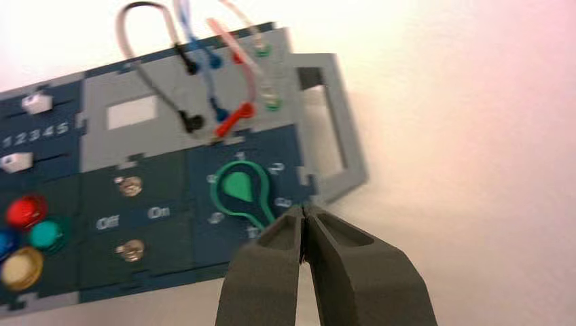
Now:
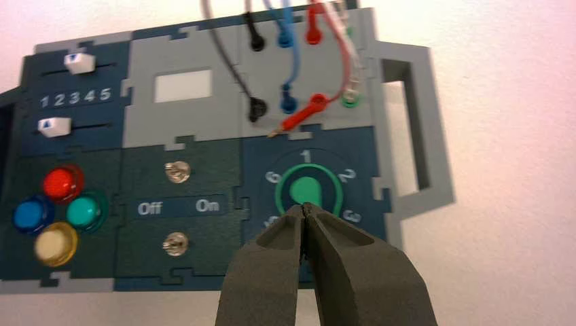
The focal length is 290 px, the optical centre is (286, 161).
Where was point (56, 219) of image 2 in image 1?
[20, 245]
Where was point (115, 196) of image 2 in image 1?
[76, 216]
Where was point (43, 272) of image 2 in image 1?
[10, 297]
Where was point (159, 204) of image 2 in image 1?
[117, 217]
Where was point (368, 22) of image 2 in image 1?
[283, 39]
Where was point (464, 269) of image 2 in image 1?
[406, 244]
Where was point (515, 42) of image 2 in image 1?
[423, 42]
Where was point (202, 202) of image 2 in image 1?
[155, 210]
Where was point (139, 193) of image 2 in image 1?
[97, 210]
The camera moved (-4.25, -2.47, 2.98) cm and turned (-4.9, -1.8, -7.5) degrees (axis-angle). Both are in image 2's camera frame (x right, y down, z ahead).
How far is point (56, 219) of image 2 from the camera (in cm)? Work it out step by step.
Same point in image 1: (20, 245)
Lens distortion: small
Corrected for the turn = (20, 245) rotated by (4.9, 1.8, 7.5) degrees = (34, 184)
Shift in y = 184 - 219 = -35 px
Pixels from centre = 184 - 161 = 23 px
Depth = (focal length × move down - pixels from centre × move ahead) / shift = (290 × (-2.47) - 23 × 2.98) / (-35) = (-716.3 - 68.54) / (-35) = -784.84 / (-35) = 22.4 cm
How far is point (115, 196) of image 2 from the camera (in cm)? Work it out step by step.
Same point in image 1: (76, 216)
Lens distortion: small
Corrected for the turn = (76, 216) rotated by (4.9, 1.8, 7.5) degrees = (88, 163)
Shift in y = 163 - 196 = -33 px
Pixels from centre = 163 - 161 = 2 px
Depth = (focal length × move down - pixels from centre × move ahead) / shift = (290 × (-2.47) - 2 × 2.98) / (-33) = (-716.3 - 5.96) / (-33) = -722.26 / (-33) = 21.9 cm
